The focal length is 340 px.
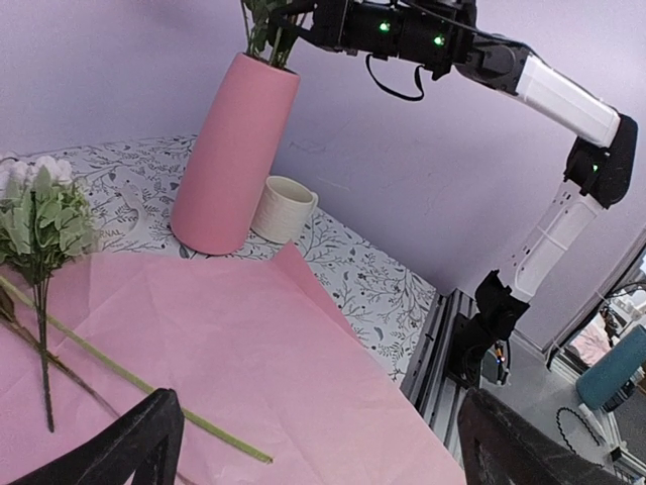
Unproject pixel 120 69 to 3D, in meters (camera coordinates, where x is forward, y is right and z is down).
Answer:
(0.525, -0.378, -0.320)

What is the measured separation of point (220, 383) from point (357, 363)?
188 millimetres

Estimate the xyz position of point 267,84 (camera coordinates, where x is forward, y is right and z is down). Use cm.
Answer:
(36.8, -6.0, -17.7)

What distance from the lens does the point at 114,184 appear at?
50.9 cm

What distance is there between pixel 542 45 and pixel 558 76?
13.62 inches

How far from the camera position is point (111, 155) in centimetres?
57.8

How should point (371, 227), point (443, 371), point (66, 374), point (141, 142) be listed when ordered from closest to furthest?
point (66, 374)
point (443, 371)
point (141, 142)
point (371, 227)

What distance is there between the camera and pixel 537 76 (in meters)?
0.299

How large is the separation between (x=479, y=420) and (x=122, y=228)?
0.488 metres

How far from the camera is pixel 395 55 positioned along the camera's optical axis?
0.316 meters

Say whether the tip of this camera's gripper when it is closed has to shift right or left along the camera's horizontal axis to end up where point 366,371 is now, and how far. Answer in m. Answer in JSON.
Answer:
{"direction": "right", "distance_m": 0.061}

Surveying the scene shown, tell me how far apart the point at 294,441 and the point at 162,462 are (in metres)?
0.262

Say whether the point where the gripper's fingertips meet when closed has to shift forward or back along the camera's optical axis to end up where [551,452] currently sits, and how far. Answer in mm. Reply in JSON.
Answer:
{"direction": "back", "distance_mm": 40}

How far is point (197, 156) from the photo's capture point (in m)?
0.421

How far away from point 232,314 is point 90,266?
0.615ft

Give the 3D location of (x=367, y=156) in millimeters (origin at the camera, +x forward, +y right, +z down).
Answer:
(773, 111, -188)

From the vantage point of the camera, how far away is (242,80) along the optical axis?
367 millimetres

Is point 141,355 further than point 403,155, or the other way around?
point 403,155

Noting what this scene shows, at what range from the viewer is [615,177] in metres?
0.338

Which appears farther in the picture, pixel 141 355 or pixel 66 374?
pixel 141 355

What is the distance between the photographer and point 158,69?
23.84 inches

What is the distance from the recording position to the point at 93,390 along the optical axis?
243mm

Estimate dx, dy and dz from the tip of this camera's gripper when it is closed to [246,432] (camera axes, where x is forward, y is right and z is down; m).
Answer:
(0.194, -0.070, 0.134)

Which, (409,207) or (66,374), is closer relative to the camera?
(66,374)

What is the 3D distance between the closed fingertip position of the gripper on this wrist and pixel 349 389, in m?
0.324

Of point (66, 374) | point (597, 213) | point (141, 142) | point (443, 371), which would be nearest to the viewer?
point (66, 374)

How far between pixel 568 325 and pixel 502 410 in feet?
2.599
